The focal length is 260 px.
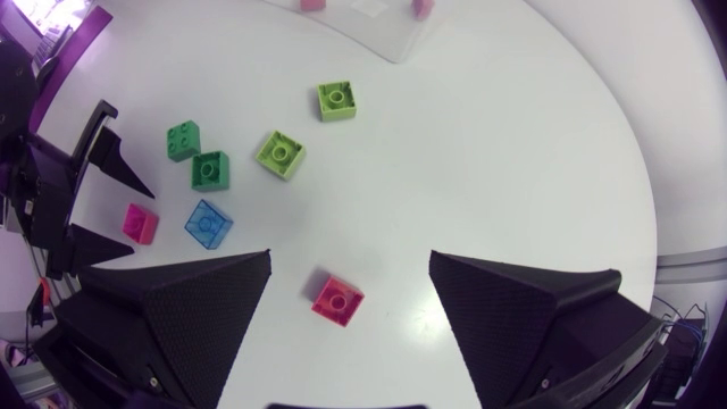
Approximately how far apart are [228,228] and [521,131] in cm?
33.7

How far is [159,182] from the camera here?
217mm

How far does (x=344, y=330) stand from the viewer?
0.206 meters

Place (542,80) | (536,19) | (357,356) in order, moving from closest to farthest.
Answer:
1. (357,356)
2. (542,80)
3. (536,19)

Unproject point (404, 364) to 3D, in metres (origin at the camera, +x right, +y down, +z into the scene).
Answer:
(0.049, 0.164, 0.202)

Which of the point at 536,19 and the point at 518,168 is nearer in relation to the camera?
the point at 518,168

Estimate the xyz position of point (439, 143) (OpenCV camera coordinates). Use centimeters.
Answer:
(8.6, -4.8, 24.6)

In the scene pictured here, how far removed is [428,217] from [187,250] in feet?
0.762

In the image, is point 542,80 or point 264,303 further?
point 542,80

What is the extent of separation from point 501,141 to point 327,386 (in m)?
0.314

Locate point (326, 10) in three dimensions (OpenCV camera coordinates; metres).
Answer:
(-0.034, -0.231, 0.271)

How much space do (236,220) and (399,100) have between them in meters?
0.198

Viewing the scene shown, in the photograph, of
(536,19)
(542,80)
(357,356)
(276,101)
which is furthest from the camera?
(536,19)

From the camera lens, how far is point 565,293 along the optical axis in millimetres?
37

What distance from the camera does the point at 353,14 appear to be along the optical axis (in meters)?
0.272

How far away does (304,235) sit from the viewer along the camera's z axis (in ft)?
0.722

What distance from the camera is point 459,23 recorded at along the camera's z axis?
11.35 inches

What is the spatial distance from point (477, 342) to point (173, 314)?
84mm

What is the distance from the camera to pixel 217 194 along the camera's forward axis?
0.221 metres

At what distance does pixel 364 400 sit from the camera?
192 millimetres

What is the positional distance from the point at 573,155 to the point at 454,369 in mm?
317

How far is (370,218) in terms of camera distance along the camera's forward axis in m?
0.227

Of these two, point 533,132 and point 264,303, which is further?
point 533,132
